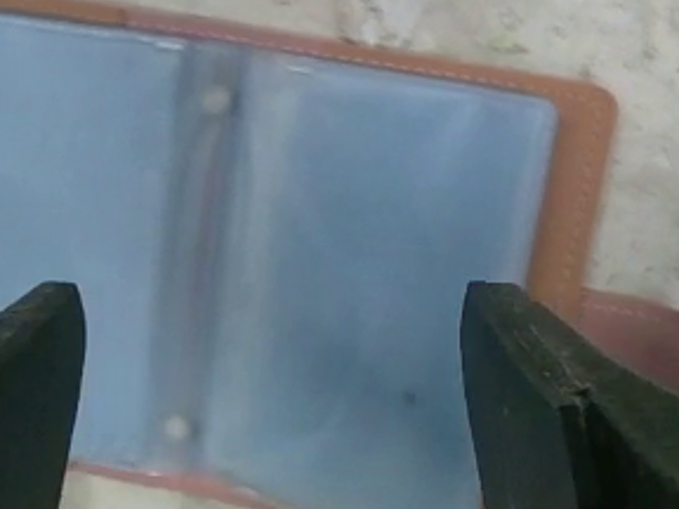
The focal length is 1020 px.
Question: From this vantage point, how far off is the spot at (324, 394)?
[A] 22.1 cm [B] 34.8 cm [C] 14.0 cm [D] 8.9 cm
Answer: A

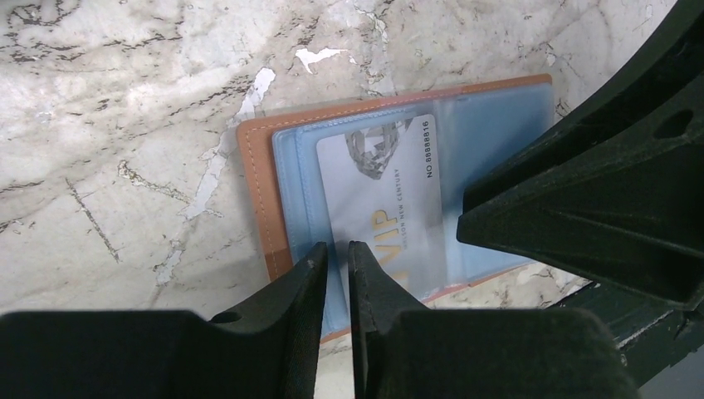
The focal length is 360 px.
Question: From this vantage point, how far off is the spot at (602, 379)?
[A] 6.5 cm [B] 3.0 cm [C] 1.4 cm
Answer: B

